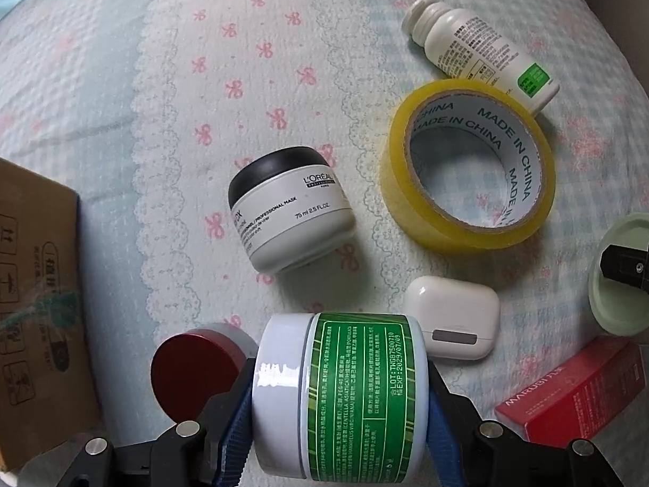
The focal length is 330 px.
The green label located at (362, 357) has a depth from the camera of 3.9 inches.
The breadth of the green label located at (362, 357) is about 1.2 inches.
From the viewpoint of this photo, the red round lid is 5.6 inches away.
